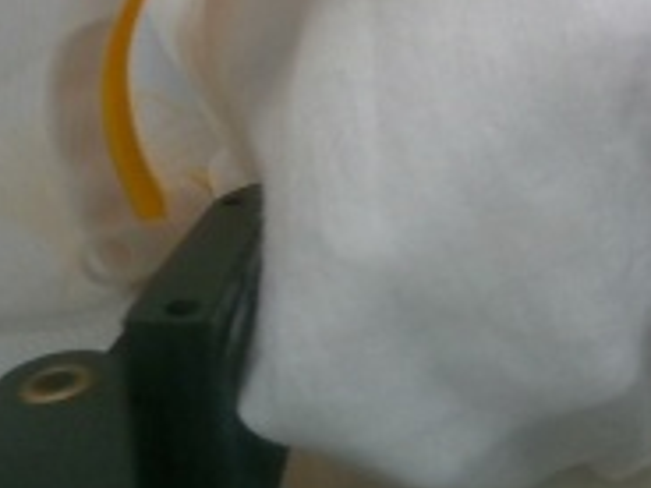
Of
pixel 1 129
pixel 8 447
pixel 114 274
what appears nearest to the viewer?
pixel 8 447

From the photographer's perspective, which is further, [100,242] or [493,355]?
[100,242]

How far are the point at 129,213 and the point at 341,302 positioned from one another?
2.33 inches

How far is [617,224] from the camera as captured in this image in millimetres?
74

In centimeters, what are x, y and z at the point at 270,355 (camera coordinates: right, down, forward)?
(-0.5, 1.1, 7.8)

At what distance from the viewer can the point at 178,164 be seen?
0.128 meters

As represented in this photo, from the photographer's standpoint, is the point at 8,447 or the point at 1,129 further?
the point at 1,129

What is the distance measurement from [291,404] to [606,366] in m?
0.032

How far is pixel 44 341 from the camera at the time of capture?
0.363ft

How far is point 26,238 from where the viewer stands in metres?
0.135

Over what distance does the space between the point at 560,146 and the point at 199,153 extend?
0.071m

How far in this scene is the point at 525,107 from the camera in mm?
74

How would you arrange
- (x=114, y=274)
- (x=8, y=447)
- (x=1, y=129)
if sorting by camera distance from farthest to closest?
1. (x=1, y=129)
2. (x=114, y=274)
3. (x=8, y=447)

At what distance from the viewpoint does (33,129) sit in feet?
0.470

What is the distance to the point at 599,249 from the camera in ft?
0.244

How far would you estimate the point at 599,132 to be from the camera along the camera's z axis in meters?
0.073

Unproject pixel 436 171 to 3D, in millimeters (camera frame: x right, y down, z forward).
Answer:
(11, -7, 75)

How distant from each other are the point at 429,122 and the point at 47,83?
94 mm

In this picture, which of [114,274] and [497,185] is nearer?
[497,185]

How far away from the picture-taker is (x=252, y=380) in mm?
78

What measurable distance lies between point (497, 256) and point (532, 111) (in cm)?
1.5

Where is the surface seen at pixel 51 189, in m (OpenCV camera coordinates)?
(-0.046, -0.010, 0.139)
